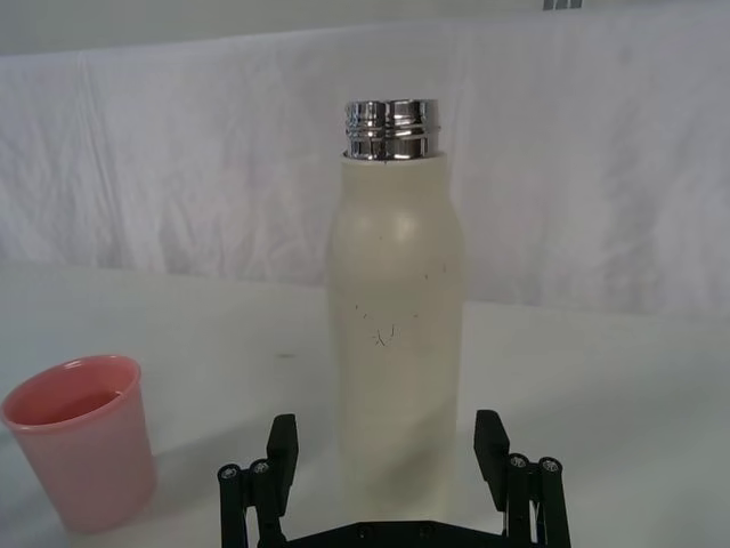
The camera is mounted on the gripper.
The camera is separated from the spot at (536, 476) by fourteen centimetres.
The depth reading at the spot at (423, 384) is twenty centimetres.
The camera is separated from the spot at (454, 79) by fifty centimetres.
